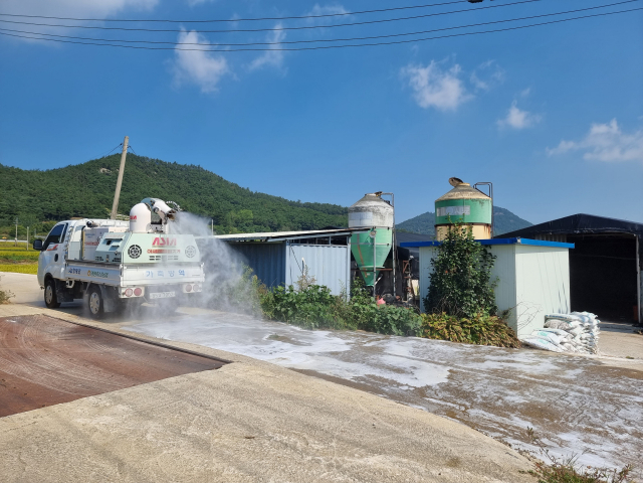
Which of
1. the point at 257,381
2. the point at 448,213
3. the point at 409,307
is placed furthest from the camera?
the point at 448,213

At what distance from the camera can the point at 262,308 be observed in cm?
1230

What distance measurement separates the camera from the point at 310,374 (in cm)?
650

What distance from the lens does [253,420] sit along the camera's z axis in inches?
179

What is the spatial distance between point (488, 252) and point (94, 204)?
53534mm

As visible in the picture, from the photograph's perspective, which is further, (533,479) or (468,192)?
(468,192)

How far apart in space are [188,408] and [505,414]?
3.69 m

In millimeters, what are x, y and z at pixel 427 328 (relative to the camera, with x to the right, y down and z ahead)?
(2497, 2047, 10172)

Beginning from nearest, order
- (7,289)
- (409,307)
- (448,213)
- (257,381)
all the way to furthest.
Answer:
1. (257,381)
2. (409,307)
3. (448,213)
4. (7,289)

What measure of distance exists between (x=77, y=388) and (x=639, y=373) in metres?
8.43

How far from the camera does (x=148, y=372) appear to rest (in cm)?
637

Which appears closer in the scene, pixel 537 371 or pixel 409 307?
pixel 537 371

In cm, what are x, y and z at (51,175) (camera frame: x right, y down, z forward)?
(-4256, -1038, 6812)

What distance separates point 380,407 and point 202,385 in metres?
2.34

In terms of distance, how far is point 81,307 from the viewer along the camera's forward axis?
46.2 ft

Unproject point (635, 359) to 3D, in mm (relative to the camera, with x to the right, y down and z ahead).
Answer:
(6152, 2313, 8461)

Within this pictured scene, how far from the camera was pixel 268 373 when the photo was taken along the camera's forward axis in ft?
20.7

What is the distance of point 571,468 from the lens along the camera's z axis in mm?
3607

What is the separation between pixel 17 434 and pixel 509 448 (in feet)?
15.5

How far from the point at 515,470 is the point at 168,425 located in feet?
10.8

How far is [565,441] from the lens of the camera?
4.39 meters

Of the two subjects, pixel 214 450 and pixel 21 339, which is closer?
pixel 214 450

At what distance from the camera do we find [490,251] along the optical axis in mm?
11148
